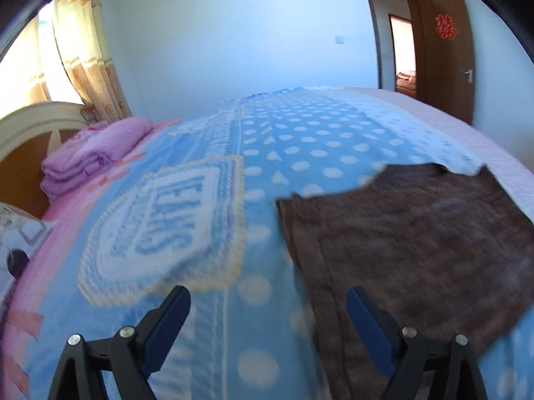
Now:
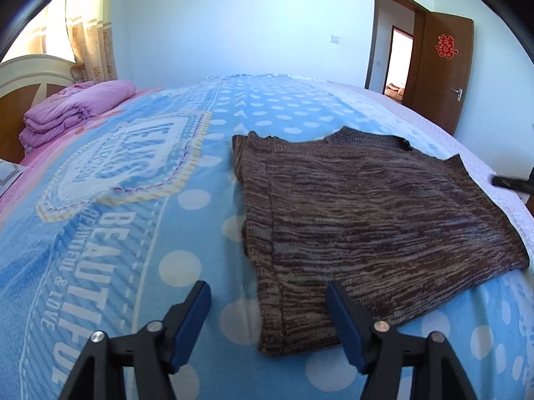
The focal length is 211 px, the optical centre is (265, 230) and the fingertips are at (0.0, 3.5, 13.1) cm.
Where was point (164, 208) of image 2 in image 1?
[226, 304]
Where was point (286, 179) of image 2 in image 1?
[342, 258]
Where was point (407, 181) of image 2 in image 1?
[451, 230]
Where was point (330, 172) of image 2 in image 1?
[381, 237]
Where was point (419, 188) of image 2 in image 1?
[462, 235]
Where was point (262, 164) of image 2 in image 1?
[316, 244]
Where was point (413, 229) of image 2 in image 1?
[458, 289]
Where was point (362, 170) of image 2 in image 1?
[409, 227]
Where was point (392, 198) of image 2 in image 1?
[440, 258]
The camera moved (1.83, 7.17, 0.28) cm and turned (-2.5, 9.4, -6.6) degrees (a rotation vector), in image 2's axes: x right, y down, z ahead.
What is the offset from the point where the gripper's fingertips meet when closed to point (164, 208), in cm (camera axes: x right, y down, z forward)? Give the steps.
Match in image 1: (226, 304)
Lens distortion: too large to triangulate
Depth by eye ≈ 17.2 cm
Right of the camera ≈ -9.1 cm
Down from the camera ≈ -2.0 cm
Offset = (right, down, depth) - fingertips = (-9.1, -2.0, 17.2) - (0.0, 3.5, 13.1) = (-9.1, -5.5, 4.1) cm
Between the fingers? no
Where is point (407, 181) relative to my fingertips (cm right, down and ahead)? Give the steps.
Match in image 1: (451, 230)
Lens distortion: too large to triangulate
Depth by eye ≈ 19.5 cm
Right of the camera ≈ 16.1 cm
Down from the camera ≈ -5.6 cm
Offset = (right, down, depth) - fingertips = (16.1, -5.6, 19.5) - (0.0, 3.5, 13.1) = (16.1, -9.1, 6.4) cm
Between the fingers? no
